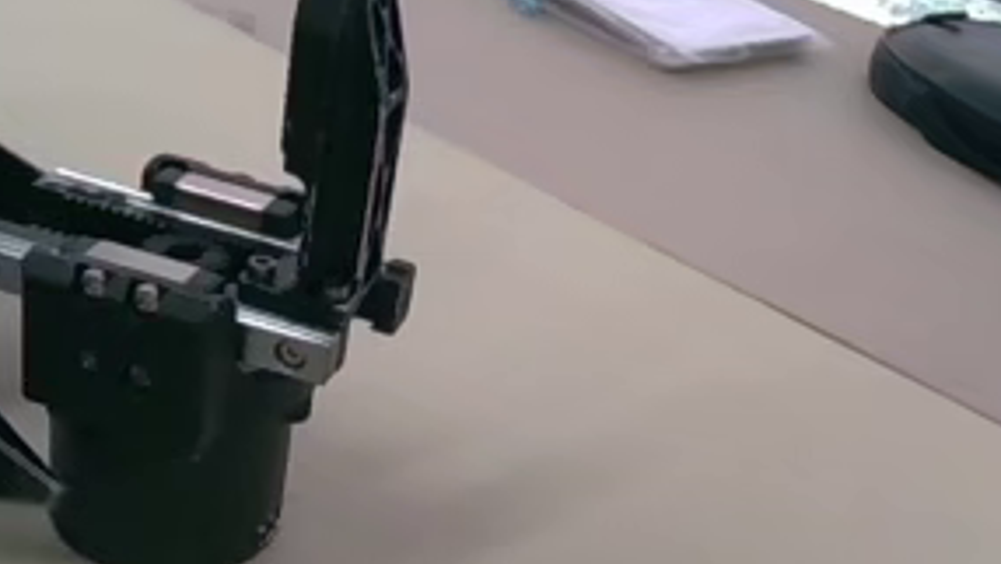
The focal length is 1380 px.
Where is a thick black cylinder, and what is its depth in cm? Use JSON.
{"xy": [141, 509], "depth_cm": 26.7}
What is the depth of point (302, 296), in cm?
25.8
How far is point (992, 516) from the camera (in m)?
0.362
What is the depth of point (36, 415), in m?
0.309
